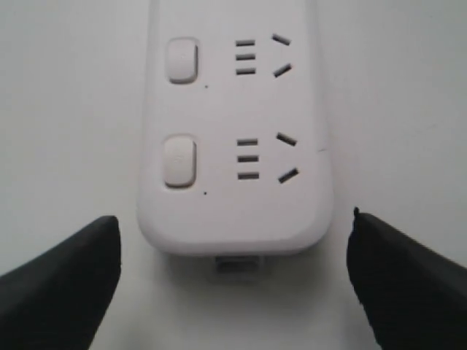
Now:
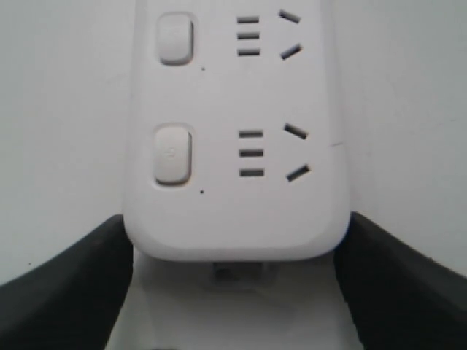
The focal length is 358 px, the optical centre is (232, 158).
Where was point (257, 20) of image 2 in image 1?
[253, 43]
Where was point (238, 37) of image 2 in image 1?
[237, 58]
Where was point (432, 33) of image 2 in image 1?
[413, 47]
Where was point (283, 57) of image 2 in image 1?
[275, 75]
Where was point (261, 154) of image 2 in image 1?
[256, 159]
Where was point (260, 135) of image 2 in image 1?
[256, 143]
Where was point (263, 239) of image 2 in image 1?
[258, 234]
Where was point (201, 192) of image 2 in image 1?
[205, 193]
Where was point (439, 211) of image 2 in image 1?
[420, 208]
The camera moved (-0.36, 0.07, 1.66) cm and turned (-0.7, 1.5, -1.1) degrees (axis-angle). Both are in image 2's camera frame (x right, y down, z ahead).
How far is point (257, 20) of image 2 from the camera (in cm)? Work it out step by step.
Same point in image 1: (253, 43)
Lens distortion: small
Corrected for the turn = (253, 43) rotated by (0.7, -1.5, 1.1) degrees = (246, 39)
Parallax in y = 39 - 20 = 19 px
Pixels from centre = 39 - 158 = -119 px
Depth = (focal length · move down - pixels from centre · move ahead) / parallax = (358 · 0.07 - (-119) · 1.66) / 19 = (25.06 - (-197.54)) / 19 = 222.6 / 19 = 11.7 cm
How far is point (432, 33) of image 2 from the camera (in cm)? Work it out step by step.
Same point in image 1: (413, 47)
Lens distortion: small
Corrected for the turn = (413, 47) rotated by (0.7, -1.5, 1.1) degrees = (404, 47)
Parallax in x = 404 - 432 = -28 px
Pixels from centre = 404 - 232 = 172 px
Depth = (focal length · move right - pixels from centre · move ahead) / parallax = (358 · (-0.36) - 172 · 1.66) / (-28) = (-128.88 - 285.52) / (-28) = -414.4 / (-28) = 14.8 cm
